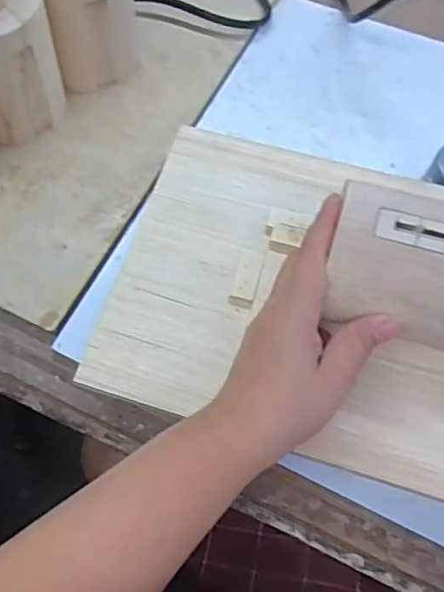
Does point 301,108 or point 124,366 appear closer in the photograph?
point 124,366

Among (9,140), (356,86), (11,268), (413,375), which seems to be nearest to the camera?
(413,375)

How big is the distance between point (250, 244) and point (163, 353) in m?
0.096

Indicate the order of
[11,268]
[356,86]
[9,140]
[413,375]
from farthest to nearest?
[356,86], [9,140], [11,268], [413,375]

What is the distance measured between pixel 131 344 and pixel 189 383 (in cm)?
4.3

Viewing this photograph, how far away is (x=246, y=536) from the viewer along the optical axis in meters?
0.470

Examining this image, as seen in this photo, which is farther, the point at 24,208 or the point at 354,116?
the point at 354,116

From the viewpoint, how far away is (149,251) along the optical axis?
0.390 meters

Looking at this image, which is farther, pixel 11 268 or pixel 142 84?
pixel 142 84

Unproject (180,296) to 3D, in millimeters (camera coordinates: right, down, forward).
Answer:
(-28, 1, 377)

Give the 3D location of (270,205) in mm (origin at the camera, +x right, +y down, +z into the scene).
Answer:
(32, -61, 407)

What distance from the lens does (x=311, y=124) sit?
491 millimetres

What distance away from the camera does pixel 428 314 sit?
30.9cm

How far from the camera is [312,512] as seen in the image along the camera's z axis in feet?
1.220

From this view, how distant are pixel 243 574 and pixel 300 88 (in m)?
0.397

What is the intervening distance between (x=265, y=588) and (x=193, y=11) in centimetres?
49.0

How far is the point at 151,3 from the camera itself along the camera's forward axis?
52.8 cm

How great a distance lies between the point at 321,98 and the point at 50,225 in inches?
9.82

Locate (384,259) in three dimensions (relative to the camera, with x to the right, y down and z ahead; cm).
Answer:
(8.1, -1.8, 30.5)

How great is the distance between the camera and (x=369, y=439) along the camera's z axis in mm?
339

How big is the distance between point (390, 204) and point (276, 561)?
0.298m

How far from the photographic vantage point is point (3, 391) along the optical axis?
41.4 cm

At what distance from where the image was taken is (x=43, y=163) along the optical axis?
1.484 ft
